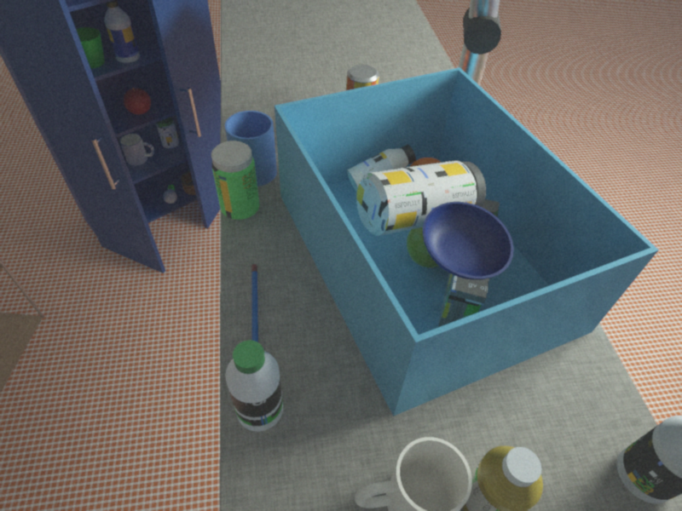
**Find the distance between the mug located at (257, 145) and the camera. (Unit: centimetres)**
76

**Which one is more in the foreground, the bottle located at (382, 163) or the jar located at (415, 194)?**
jar

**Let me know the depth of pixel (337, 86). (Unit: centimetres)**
103

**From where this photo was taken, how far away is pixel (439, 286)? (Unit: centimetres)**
70

